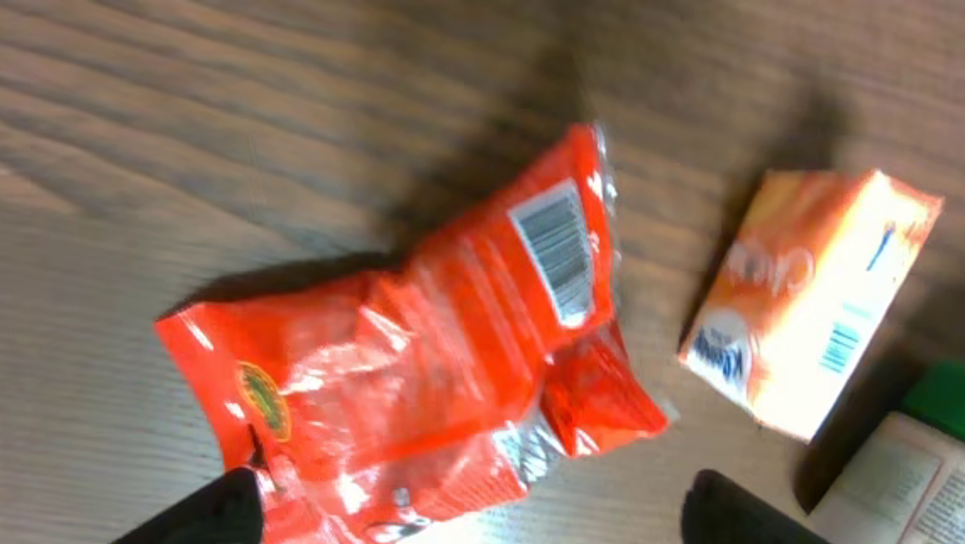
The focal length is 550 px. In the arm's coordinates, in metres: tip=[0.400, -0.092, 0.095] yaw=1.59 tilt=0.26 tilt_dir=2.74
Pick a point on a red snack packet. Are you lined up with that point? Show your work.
Red snack packet: pixel (402, 388)
Where the gripper would land: (439, 377)
Error right in the picture ≈ -0.010 m
Error up in the picture ≈ -0.005 m
Picture right, in the arm's axes = (cos(yaw), sin(yaw)) = (cos(1.59), sin(1.59)) = (-0.019, 1.000)
Picture up, in the arm's axes = (-sin(yaw), cos(yaw)) = (-1.000, -0.019)
Move = error right · picture right + error up · picture up = -0.010 · (-0.019, 1.000) + (-0.005) · (-1.000, -0.019) = (0.005, -0.010) m
Goal = tip + move = (0.400, -0.092) + (0.005, -0.010) = (0.405, -0.102) m
Length of the move = √(0.005² + (-0.010)²) = 0.011 m
Lined up (within 0.02 m)? 0.011 < 0.02, so yes
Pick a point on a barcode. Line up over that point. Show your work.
Barcode: pixel (549, 219)
Where the gripper would land: (439, 377)
Error right in the picture ≈ 0.031 m
Error up in the picture ≈ 0.043 m
Picture right, in the arm's axes = (cos(yaw), sin(yaw)) = (cos(1.59), sin(1.59)) = (-0.019, 1.000)
Picture up, in the arm's axes = (-sin(yaw), cos(yaw)) = (-1.000, -0.019)
Move = error right · picture right + error up · picture up = 0.031 · (-0.019, 1.000) + 0.043 · (-1.000, -0.019) = (-0.044, 0.030) m
Goal = tip + move = (0.400, -0.092) + (-0.044, 0.030) = (0.356, -0.062) m
Length of the move = √((-0.044)² + 0.030²) = 0.053 m
Lined up to begin with (within 0.02 m)? 0.053 ≥ 0.02, so no
